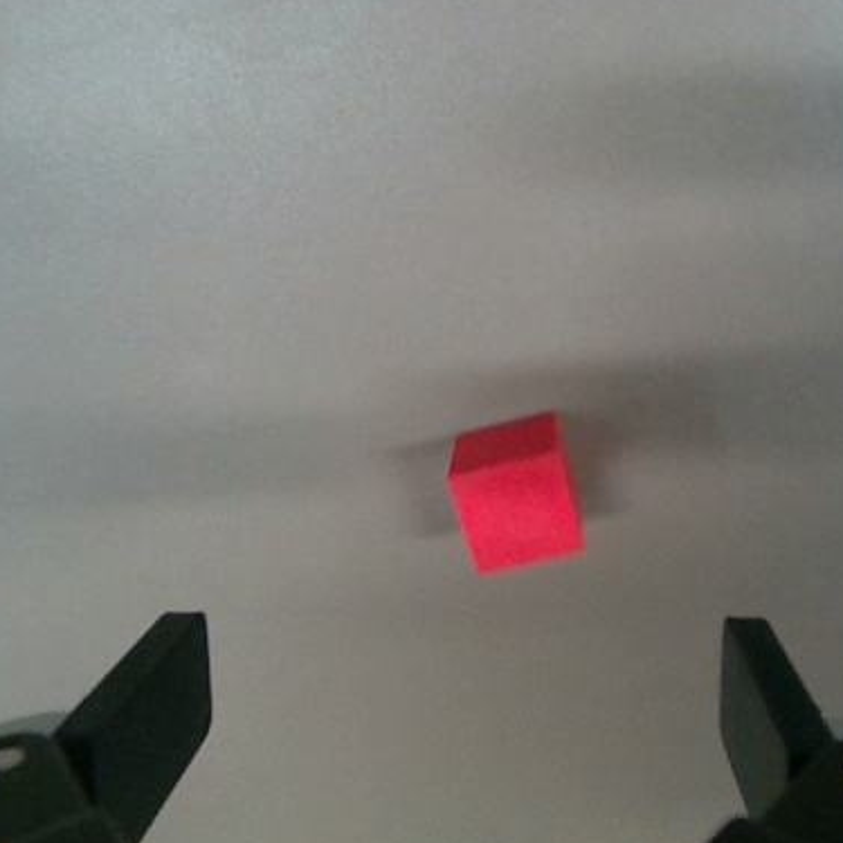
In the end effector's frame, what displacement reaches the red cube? 0.3 in to the right, then 0.4 in up, then 3.7 in forward
